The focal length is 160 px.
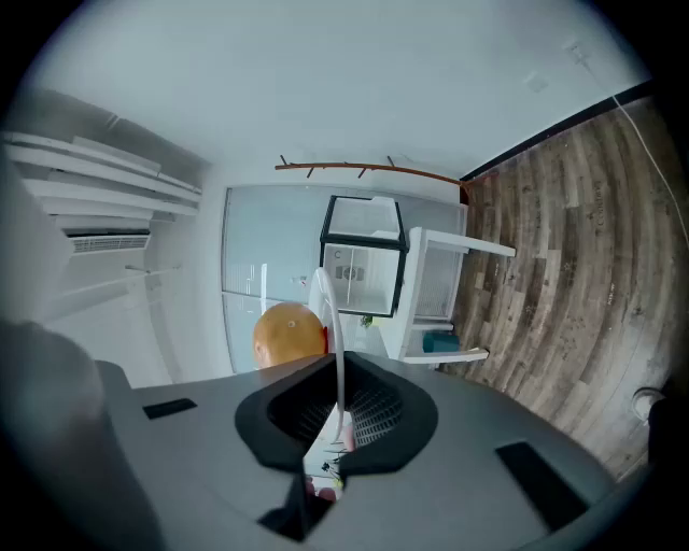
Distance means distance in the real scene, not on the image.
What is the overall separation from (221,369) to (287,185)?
2.265 metres

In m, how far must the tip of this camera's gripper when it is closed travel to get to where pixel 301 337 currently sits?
0.025

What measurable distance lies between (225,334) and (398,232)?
192.2 cm

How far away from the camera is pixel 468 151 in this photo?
79.5 cm

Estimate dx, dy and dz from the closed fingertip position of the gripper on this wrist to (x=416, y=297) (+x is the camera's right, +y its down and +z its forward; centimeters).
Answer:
(37.3, 7.4, 67.3)

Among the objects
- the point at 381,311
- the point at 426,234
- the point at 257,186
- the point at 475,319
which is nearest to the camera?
the point at 426,234

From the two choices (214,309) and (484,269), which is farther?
(214,309)

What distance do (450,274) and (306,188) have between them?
4.863 feet

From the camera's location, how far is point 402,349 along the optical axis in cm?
82.5

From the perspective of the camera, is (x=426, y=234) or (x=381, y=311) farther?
(x=381, y=311)

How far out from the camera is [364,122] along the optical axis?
0.769 m

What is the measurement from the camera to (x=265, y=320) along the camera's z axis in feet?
0.384

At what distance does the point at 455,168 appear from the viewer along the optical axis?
1063 millimetres

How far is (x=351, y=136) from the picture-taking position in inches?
36.16

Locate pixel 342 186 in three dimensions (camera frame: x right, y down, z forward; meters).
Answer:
(-0.008, -0.708, 1.250)

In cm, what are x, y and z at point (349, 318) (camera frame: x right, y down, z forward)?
(4.9, 40.9, 142.5)

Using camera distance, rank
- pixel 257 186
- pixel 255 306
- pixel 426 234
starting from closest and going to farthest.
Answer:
pixel 426 234 < pixel 257 186 < pixel 255 306

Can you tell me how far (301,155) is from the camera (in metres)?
1.185

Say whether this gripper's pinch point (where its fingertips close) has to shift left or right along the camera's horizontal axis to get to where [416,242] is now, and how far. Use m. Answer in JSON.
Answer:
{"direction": "right", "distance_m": 0.363}

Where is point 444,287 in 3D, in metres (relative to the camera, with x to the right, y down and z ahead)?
(0.917, 0.141, 1.349)

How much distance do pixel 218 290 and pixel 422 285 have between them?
6.456 feet

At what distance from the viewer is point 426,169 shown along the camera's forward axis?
1201 millimetres

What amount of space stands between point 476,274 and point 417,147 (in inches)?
42.34

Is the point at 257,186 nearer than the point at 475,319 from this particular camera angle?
No

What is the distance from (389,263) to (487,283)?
31.53 inches

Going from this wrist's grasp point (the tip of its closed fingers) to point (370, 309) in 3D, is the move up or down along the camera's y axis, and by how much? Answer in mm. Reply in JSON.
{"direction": "down", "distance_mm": 161}

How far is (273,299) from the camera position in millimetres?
1424
